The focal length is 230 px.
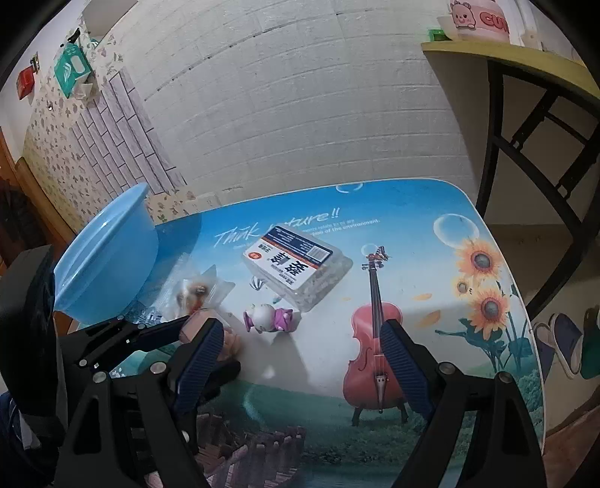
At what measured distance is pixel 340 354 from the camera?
141mm

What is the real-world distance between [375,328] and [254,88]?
67.3cm

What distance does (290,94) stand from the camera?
1.717ft

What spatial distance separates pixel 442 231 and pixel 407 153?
0.539 meters

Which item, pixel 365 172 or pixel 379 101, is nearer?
pixel 379 101

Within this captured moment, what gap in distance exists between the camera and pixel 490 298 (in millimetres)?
129

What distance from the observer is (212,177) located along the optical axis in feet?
2.572

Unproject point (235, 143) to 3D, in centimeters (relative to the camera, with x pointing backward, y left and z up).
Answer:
(-66.6, 21.3, 37.4)

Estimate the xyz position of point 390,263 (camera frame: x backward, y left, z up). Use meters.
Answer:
(-0.181, -0.074, -0.004)

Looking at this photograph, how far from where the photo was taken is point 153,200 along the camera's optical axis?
2.986 ft

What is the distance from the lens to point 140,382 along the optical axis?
0.058 m

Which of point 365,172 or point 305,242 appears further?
point 365,172

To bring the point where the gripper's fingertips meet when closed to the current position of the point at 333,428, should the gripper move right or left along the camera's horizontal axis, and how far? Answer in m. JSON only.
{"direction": "right", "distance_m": 0.018}

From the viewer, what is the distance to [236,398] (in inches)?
5.30

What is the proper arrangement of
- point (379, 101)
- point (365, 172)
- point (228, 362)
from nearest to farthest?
point (228, 362) < point (379, 101) < point (365, 172)

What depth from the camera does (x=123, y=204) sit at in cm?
31.2

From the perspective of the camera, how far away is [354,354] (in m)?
0.139

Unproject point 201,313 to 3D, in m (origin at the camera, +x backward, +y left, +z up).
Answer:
(-0.166, 0.078, -0.043)

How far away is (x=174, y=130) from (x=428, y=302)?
873mm

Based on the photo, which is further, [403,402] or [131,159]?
[131,159]

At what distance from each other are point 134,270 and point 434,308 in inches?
12.31

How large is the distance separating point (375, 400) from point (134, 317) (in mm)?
270

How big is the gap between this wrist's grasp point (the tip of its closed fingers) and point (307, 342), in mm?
34

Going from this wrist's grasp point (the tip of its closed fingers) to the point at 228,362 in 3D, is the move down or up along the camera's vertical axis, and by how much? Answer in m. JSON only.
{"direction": "down", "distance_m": 0.033}

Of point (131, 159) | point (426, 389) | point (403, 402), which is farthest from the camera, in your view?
point (131, 159)

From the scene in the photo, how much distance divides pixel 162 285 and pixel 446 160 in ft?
2.589

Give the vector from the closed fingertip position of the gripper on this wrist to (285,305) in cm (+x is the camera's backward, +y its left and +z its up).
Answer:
(-5.2, 1.3, -0.2)
